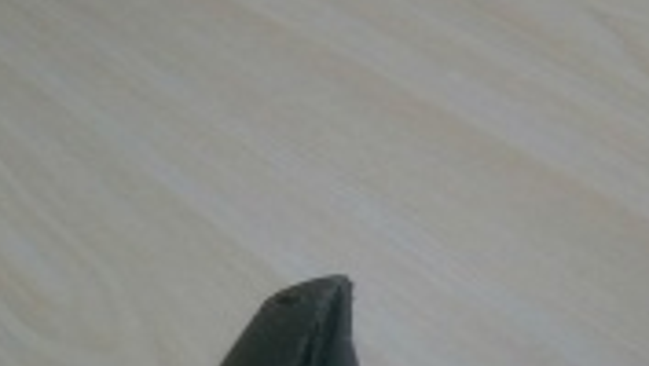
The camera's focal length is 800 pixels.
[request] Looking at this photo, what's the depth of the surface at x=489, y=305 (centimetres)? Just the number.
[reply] 21.9
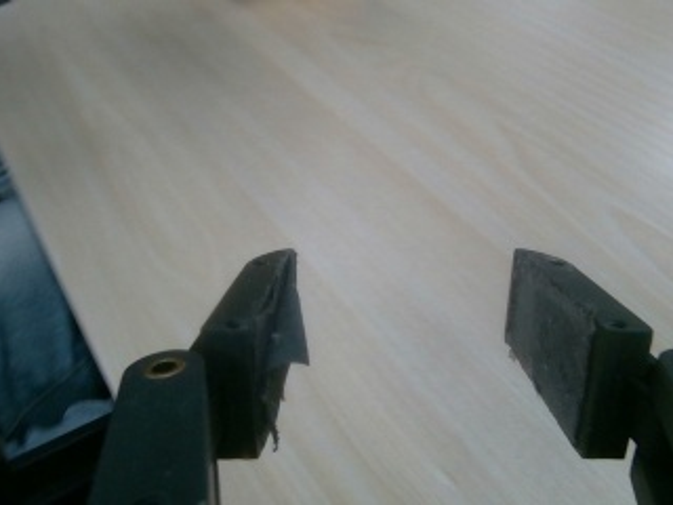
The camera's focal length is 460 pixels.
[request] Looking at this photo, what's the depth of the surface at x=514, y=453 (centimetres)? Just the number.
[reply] 18.6
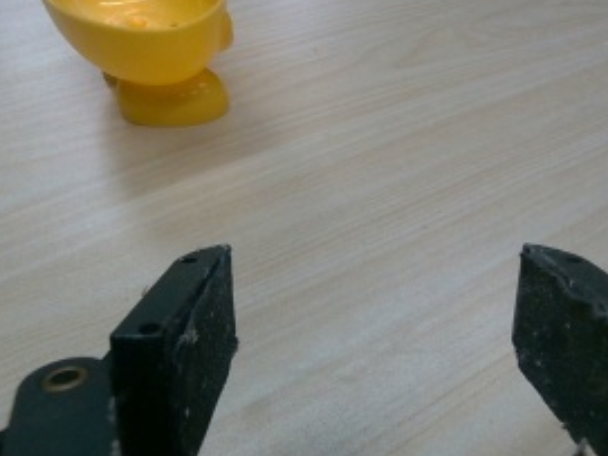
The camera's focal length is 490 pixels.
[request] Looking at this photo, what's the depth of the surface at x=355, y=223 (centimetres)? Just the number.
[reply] 19.3
